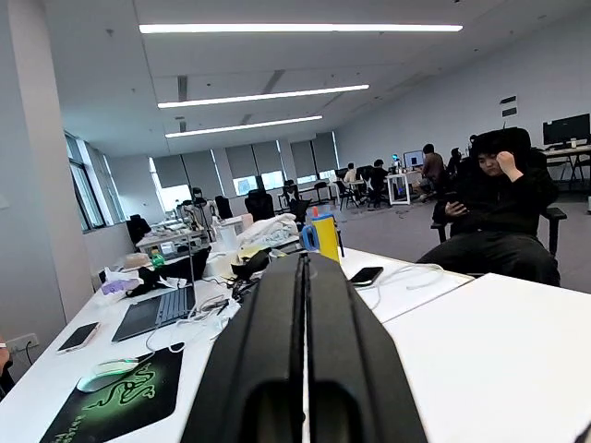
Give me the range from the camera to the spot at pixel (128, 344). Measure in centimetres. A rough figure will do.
79 cm.
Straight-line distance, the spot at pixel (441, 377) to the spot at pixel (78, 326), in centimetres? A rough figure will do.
117 cm.
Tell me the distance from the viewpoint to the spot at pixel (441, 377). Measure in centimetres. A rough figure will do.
44 cm.
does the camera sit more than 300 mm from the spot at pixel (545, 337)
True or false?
True.
